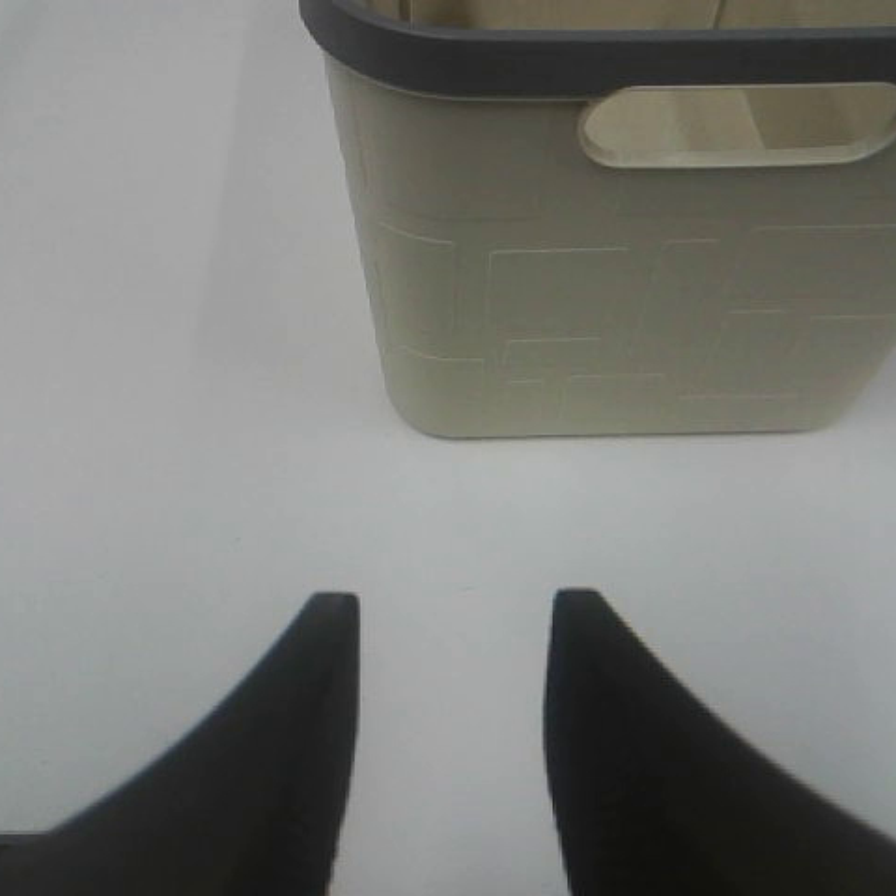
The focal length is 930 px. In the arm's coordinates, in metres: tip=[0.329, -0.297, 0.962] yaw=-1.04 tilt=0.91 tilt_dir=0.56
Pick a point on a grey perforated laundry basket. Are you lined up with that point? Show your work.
Grey perforated laundry basket: at (678, 215)
Spot straight below the gripper: (460, 862)
Offset right in the image ≈ 0.072 m
Offset up in the image ≈ 0.174 m
Image right, in the arm's axes = (cos(yaw), sin(yaw)) = (cos(-1.04), sin(-1.04)) = (0.506, -0.862)
Image up, in the arm's axes = (-sin(yaw), cos(yaw)) = (0.862, 0.506)
Move = offset right × image right + offset up × image up = 0.072 × (0.506, -0.862) + 0.174 × (0.862, 0.506) = (0.186, 0.026) m
New position = tip + move = (0.329, -0.297) + (0.186, 0.026) = (0.515, -0.271) m
Distance to move = √(0.186² + 0.026²) = 0.188 m
Lined up (within 0.02 m)? 0.188 ≥ 0.02, so no
